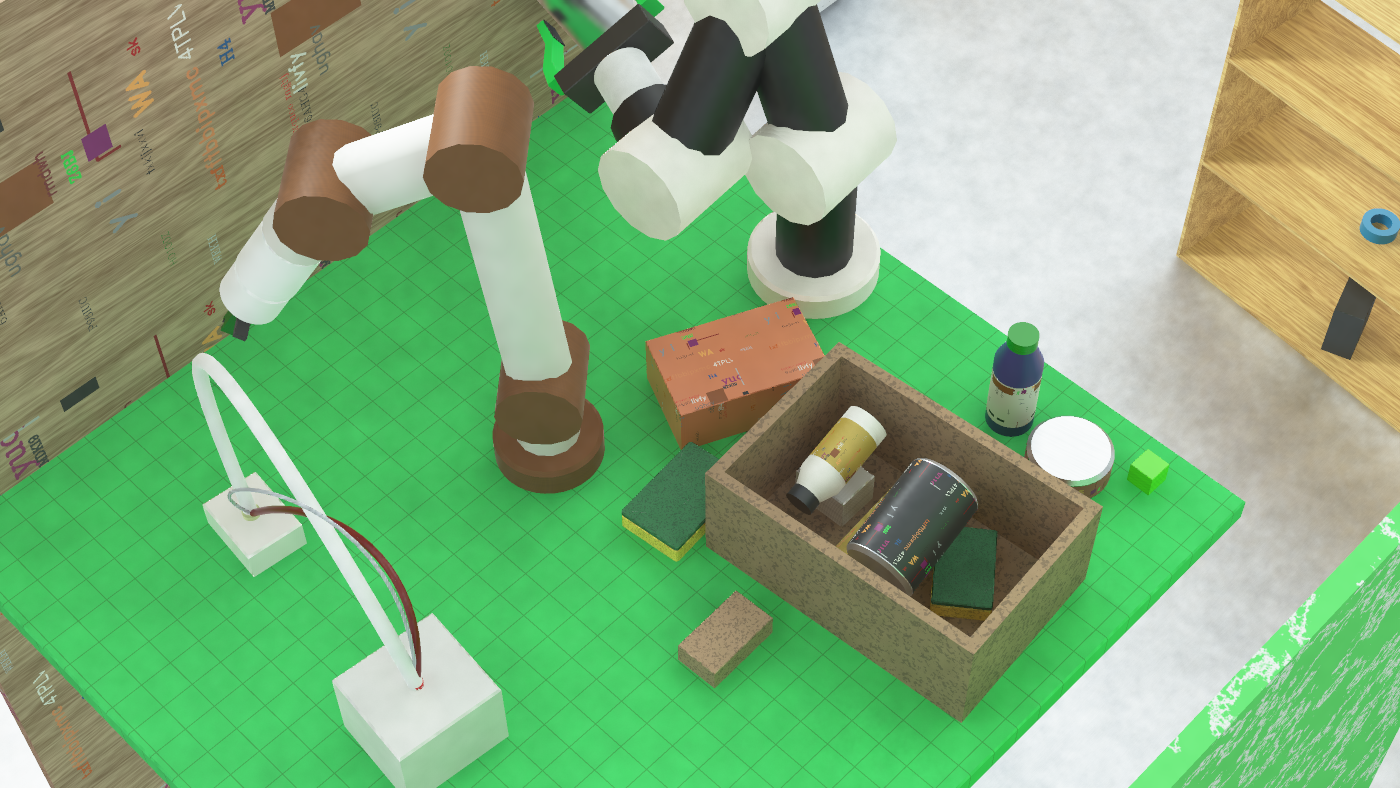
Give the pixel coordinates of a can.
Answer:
[914,524]

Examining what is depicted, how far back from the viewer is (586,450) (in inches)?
82.99

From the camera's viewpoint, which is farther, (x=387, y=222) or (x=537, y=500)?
(x=387, y=222)

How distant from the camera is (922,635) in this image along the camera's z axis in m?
1.91

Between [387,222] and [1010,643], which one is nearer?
[1010,643]

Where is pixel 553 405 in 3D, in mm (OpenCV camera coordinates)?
(-136, 11, 2017)

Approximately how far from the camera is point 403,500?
6.943 ft

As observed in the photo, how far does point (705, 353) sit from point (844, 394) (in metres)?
0.15

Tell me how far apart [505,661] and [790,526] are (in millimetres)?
295

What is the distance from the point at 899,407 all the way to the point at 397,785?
22.87 inches

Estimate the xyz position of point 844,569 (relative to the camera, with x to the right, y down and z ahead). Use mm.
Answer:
(128, 155, 1925)

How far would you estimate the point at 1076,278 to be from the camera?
352.6 centimetres

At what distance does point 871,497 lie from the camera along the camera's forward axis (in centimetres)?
210.5

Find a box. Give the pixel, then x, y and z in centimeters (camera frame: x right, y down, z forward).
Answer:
[725, 639], at (2.3, 22.4, 198.7)

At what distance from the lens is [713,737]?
1.96 m

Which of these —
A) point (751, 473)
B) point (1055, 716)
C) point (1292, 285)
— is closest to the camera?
point (751, 473)

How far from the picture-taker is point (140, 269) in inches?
82.10

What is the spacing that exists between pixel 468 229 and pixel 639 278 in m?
0.44

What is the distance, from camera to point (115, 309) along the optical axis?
2092 millimetres
